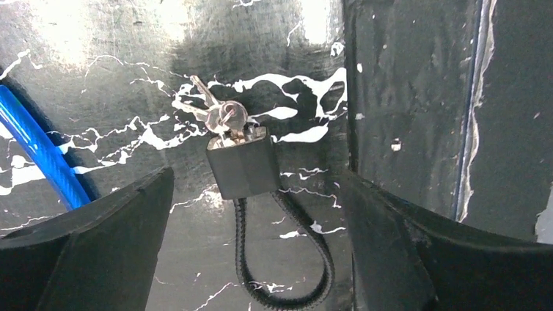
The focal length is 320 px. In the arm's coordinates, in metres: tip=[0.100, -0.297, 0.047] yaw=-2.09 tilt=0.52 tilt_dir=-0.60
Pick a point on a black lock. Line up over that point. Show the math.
Black lock: at (243, 168)
Spot straight below the gripper: (253, 158)
Error right in the picture ≈ -0.006 m
Error up in the picture ≈ -0.006 m
Picture right, in the arm's axes = (cos(yaw), sin(yaw)) = (cos(-2.09), sin(-2.09)) = (-0.496, -0.868)
Picture up, in the arm's axes = (-sin(yaw), cos(yaw)) = (0.868, -0.496)
Move = error right · picture right + error up · picture up = -0.006 · (-0.496, -0.868) + (-0.006) · (0.868, -0.496) = (-0.002, 0.008) m
Target = tip + move = (0.100, -0.297) + (-0.002, 0.008) = (0.098, -0.289) m
Distance to move = √((-0.002)² + 0.008²) = 0.008 m
Lined up before moving (within 0.02 m)? 0.008 < 0.02, so yes
